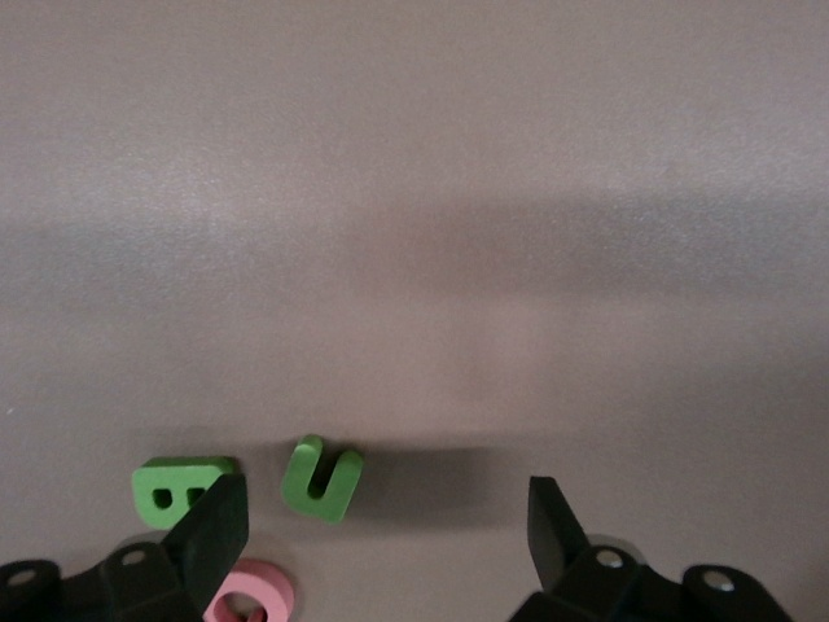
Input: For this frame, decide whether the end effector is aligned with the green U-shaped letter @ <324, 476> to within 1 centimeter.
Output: nope
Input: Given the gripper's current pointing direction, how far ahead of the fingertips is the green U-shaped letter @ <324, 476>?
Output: 0.008 meters
